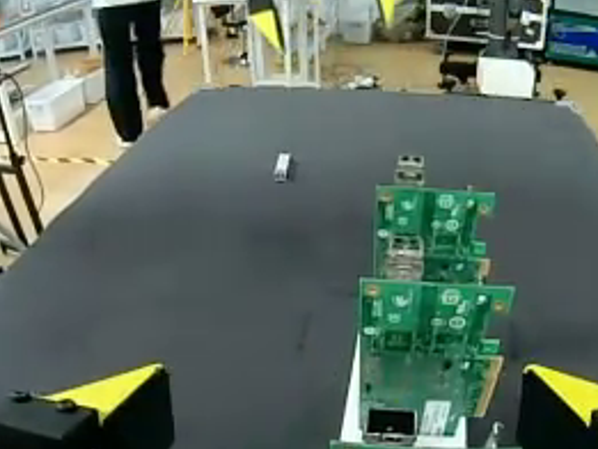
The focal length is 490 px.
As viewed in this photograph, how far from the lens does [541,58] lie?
326.3cm

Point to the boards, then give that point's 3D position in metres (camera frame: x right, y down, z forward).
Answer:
[422,404], at (0.064, 0.097, 0.240)

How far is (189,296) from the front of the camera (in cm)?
41.5

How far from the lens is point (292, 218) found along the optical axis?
502 mm

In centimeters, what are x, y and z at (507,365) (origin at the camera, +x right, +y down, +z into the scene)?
(15.1, 10.6, 32.3)

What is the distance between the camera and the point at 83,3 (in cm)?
341.8

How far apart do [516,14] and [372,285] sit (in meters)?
2.57

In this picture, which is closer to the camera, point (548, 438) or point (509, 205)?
point (548, 438)

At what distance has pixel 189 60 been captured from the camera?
3.91 meters

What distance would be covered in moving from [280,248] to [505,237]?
22.1cm

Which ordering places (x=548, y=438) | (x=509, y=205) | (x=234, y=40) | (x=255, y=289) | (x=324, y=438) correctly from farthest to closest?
(x=234, y=40) → (x=509, y=205) → (x=255, y=289) → (x=324, y=438) → (x=548, y=438)

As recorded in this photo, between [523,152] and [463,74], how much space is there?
2.55 meters

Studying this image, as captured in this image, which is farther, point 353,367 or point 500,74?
point 500,74

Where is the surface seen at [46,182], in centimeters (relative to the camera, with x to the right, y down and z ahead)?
(-136.6, -21.1, 235.3)

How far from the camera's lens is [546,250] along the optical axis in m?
0.42

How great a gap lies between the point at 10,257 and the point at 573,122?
2.00 metres

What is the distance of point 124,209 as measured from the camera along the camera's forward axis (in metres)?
0.54

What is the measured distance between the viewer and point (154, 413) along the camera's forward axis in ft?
0.31
